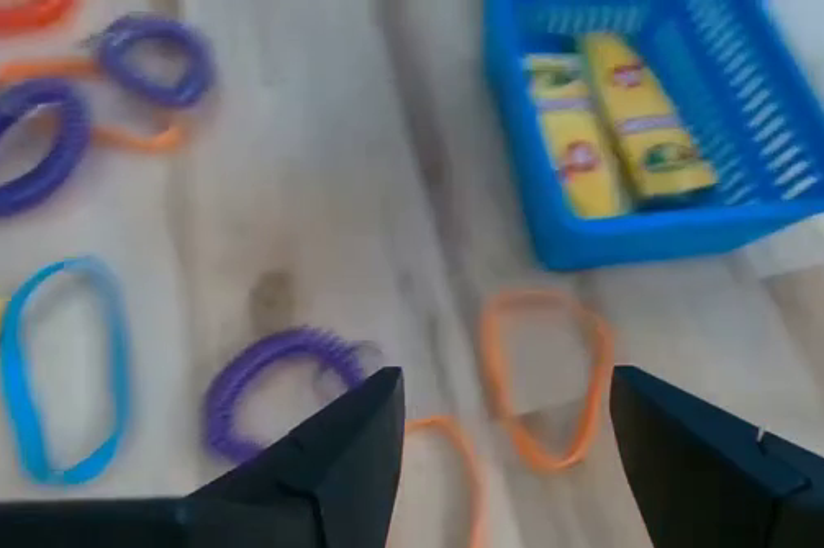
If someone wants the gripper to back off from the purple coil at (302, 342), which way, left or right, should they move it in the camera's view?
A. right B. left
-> A
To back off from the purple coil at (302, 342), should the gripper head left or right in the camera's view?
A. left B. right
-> B
